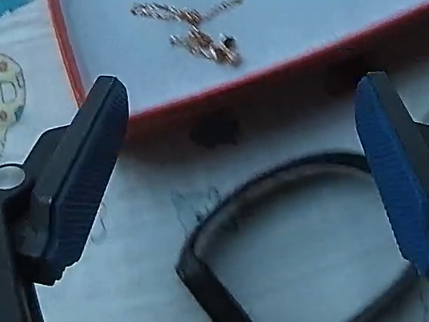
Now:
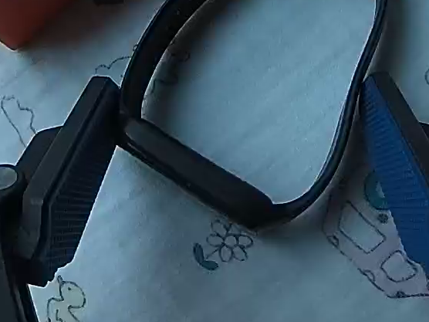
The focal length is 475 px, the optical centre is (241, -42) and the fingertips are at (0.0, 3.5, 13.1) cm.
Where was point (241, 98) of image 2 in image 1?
[278, 261]
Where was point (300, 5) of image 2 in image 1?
[353, 205]
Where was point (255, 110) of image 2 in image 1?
[285, 274]
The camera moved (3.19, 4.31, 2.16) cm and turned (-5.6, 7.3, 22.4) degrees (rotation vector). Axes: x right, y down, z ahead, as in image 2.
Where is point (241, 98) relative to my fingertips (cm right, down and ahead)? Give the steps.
Match in image 1: (278, 261)
Lens distortion: too large to triangulate
Depth ≈ 13.2 cm
Right of the camera = (x - centre x) · depth / focal length = (241 - 241) · 13.2 / 475 = 0.0 cm
Down from the camera = (y - centre y) · depth / focal length = (98 - (-42)) · 13.2 / 475 = 3.9 cm
Offset = (right, down, depth) - fingertips = (0.0, 3.9, 13.2) - (0.0, 3.5, 13.1) = (0.0, 0.4, 0.1) cm
Would closing now pinch that exact spot? yes
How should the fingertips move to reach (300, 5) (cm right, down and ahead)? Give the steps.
Match in image 1: (353, 205)
Lens distortion: too large to triangulate
Depth ≈ 14.8 cm
Right of the camera = (x - centre x) · depth / focal length = (300 - 241) · 14.8 / 475 = 1.8 cm
Down from the camera = (y - centre y) · depth / focal length = (5 - (-42)) · 14.8 / 475 = 1.5 cm
Offset = (right, down, depth) - fingertips = (1.8, 1.5, 14.8) - (0.0, 3.5, 13.1) = (1.8, -2.0, 1.7) cm
Would closing now pinch that exact spot? no
